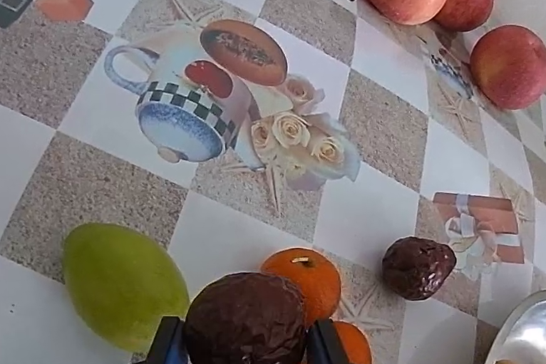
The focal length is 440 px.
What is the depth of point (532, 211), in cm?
30.5
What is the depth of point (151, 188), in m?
0.191
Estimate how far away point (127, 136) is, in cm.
19.4
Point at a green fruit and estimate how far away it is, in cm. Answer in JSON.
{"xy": [121, 279], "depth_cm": 14.0}
